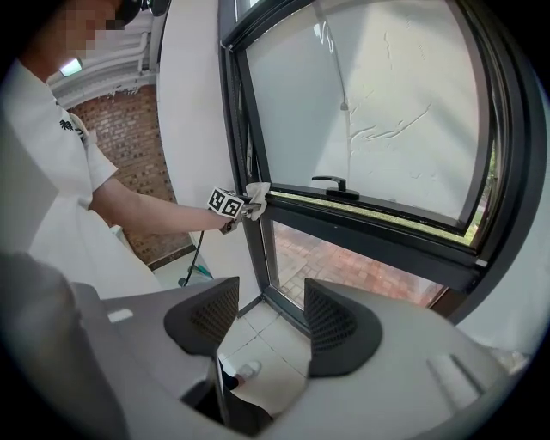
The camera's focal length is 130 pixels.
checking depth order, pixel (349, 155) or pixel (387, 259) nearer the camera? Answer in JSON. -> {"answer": "pixel (387, 259)"}
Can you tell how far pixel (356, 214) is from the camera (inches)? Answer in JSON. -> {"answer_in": 11.5}
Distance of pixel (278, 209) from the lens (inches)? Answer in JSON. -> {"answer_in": 18.8}
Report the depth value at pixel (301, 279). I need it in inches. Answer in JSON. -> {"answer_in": 48.6}
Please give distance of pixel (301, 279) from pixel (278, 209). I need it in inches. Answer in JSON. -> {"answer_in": 41.0}
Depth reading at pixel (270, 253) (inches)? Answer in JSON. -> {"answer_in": 33.6}
